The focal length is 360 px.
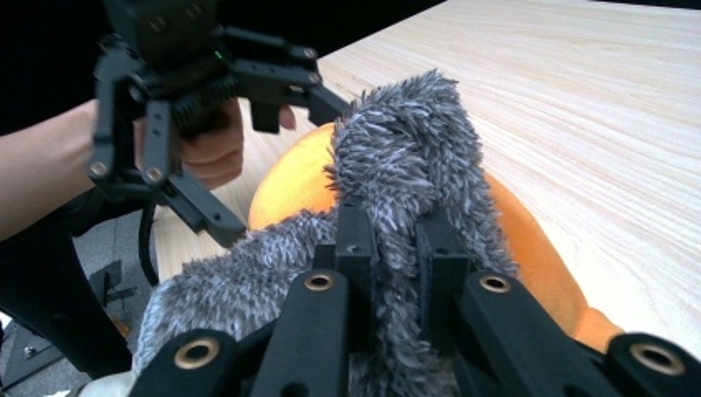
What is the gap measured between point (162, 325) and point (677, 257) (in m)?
0.251

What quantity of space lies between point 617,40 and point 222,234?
0.452 meters

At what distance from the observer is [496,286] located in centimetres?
7.0

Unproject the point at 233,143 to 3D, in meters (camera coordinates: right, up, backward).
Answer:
(-0.074, 0.035, -0.230)

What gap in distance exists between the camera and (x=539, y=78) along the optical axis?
1.200ft

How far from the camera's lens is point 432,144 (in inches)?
3.66

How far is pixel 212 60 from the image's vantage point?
0.198m

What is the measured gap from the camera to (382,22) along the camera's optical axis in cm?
71.0

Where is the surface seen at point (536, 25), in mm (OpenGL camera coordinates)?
(241, 223, -461)

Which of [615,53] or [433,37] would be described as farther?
[433,37]

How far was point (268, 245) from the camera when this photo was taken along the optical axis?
0.094m

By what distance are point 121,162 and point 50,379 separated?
1371 mm

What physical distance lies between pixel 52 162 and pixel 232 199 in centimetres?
13.7

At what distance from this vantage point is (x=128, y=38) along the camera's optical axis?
17.8 cm

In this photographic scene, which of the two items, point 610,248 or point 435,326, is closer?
point 435,326

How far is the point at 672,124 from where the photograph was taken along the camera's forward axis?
0.271m

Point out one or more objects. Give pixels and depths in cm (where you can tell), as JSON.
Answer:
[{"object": "ball", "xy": [290, 182]}, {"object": "cloth", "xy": [405, 149], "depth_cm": 9.2}]

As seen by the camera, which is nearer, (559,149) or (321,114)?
(321,114)
